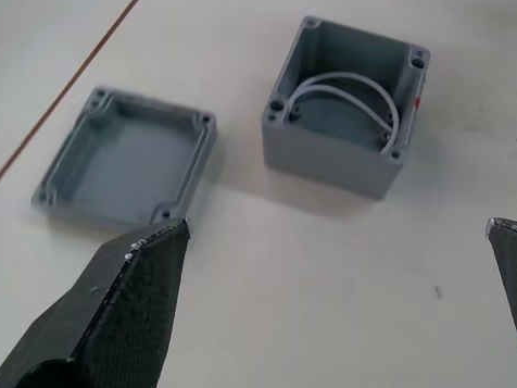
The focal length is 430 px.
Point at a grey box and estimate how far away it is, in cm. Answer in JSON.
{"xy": [326, 141], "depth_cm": 20.0}
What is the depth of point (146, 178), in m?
0.23
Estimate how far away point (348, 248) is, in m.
0.22
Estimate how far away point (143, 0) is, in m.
0.29
